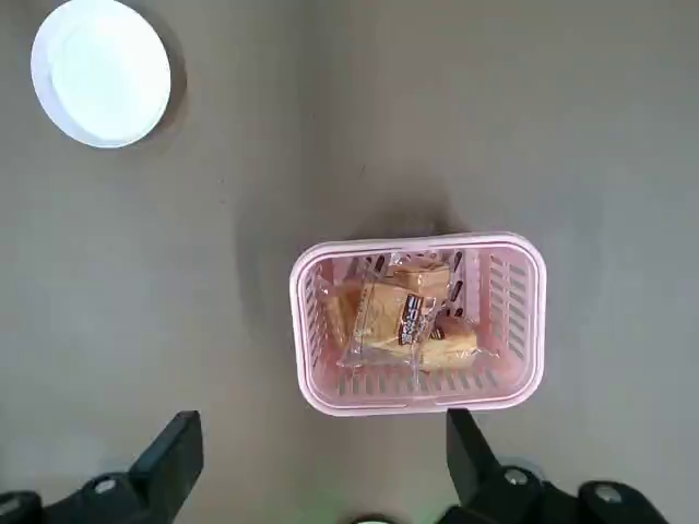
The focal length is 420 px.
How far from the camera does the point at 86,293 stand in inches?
24.63

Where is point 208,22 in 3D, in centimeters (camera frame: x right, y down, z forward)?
(-18.7, -31.7, 55.0)

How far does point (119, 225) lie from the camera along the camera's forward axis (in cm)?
60.6

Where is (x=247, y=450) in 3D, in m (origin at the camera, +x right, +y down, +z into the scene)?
(-0.164, 0.296, 0.668)

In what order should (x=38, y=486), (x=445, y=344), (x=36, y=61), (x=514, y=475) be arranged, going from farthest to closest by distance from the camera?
(x=38, y=486), (x=36, y=61), (x=445, y=344), (x=514, y=475)

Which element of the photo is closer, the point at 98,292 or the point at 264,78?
the point at 264,78

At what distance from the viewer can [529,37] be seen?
1.771 feet

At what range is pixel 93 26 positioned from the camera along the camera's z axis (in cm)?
55.2

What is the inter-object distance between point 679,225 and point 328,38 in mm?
541

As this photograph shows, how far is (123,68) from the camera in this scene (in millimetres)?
562

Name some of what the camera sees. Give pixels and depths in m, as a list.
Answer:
- bread packs [405, 318]: 0.474 m

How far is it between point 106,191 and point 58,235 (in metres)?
0.100

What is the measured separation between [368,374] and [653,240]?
0.439 metres

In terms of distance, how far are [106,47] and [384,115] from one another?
1.251 ft

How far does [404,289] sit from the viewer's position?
48.3 cm

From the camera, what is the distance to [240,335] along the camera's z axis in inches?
24.86

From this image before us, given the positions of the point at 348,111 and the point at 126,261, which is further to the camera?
the point at 126,261

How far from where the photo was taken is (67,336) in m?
0.640
